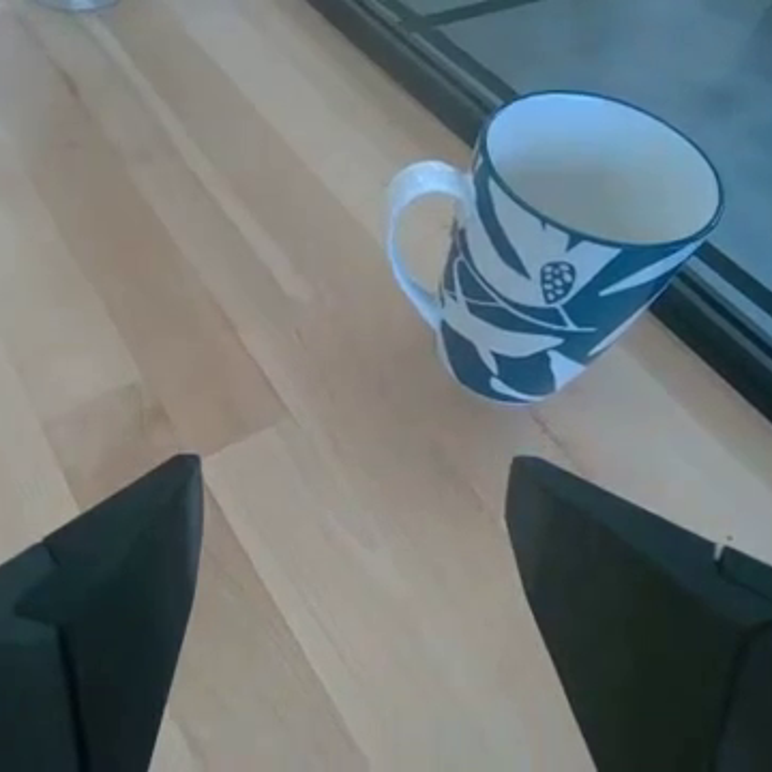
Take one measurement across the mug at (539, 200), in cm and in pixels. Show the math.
True span ≈ 9.2 cm
Edges: (489, 120), (621, 331)
Span in the image = sqrt((621 - 489)^2 + (331 - 120)^2) = 249 px
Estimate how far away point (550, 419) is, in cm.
31.3
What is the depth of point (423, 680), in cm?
24.1
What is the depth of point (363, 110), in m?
0.440
